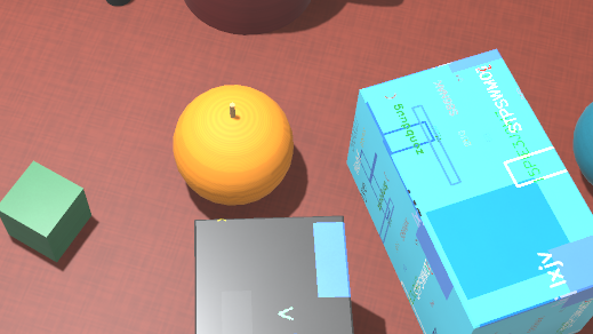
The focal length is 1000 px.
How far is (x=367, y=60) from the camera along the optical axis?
0.56 m

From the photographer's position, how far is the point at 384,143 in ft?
1.49

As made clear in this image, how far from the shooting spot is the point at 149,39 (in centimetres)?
56.2

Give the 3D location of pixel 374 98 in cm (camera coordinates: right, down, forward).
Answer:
(3.6, -3.1, 46.3)

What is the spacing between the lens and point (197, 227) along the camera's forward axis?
16.41 inches

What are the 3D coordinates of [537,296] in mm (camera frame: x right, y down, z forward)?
(99, 53, 420)

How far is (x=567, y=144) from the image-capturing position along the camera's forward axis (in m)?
0.54

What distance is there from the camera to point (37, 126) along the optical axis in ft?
1.74

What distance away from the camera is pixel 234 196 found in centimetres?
48.3

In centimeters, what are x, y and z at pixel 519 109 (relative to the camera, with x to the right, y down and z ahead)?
(10.2, -2.7, 46.3)

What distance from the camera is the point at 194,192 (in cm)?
51.7

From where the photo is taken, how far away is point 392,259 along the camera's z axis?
0.50 metres
